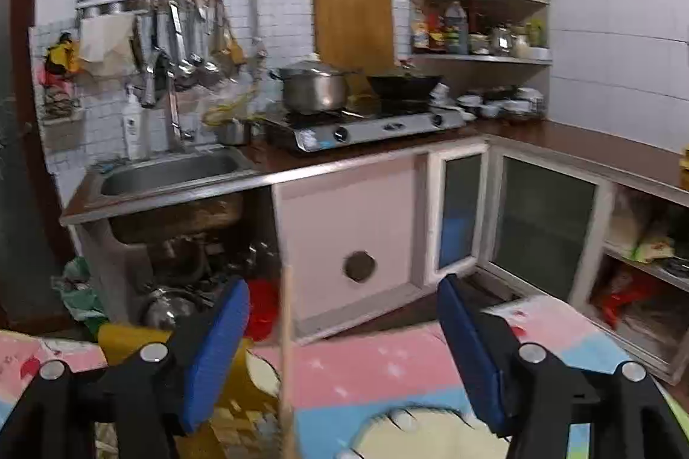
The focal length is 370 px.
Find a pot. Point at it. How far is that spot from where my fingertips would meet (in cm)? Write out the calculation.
Where the fingertips would meet: at (344, 284), depth ≈ 12.9 cm
Pot: at (314, 86), depth ≈ 120.7 cm
Forward = object depth - fingertip depth = 120.7 - 12.9 = 107.8 cm
Right of the fingertips ≈ -8.9 cm
Down from the fingertips ≈ -35.3 cm
Straight-line distance = √(forward² + right² + down²) = √(107.8² + (-8.9)² + (-35.3)²) = 113.8 cm
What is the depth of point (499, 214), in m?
1.469
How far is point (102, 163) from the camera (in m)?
1.223
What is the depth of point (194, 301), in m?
1.165
